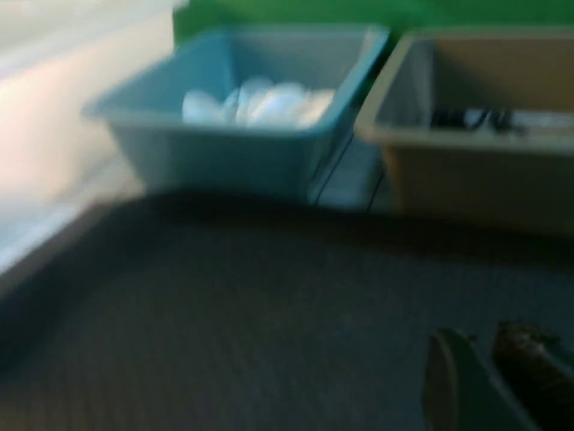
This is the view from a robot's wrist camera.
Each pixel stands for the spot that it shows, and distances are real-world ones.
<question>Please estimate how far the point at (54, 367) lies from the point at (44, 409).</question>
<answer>approximately 32 mm</answer>
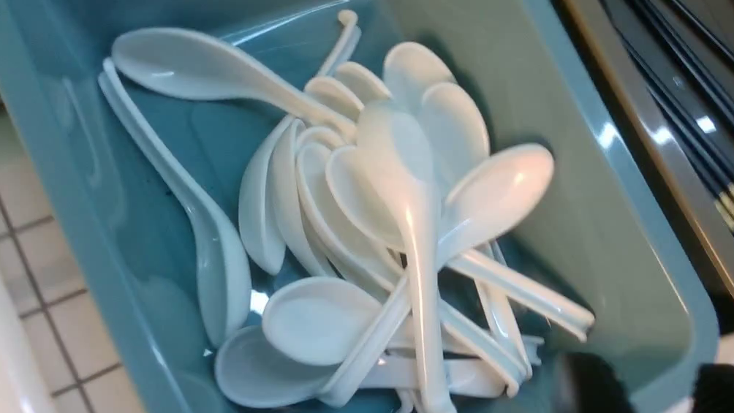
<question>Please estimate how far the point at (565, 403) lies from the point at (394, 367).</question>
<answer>approximately 215 mm</answer>
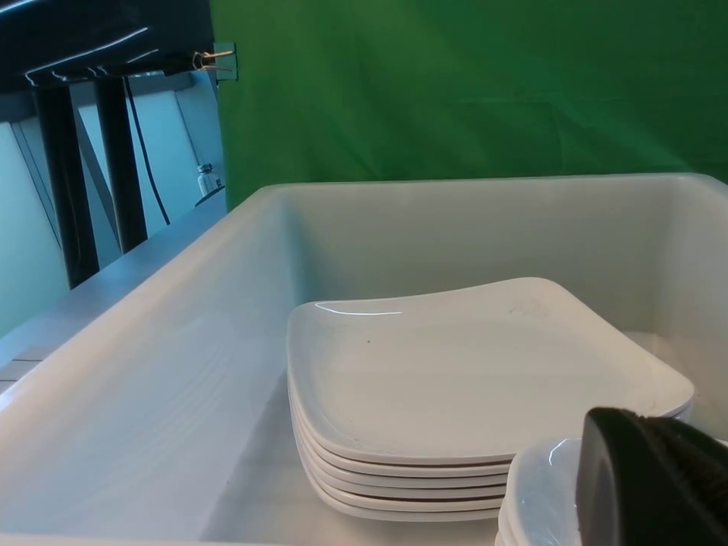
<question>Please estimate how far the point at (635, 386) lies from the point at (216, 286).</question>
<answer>approximately 277 mm</answer>
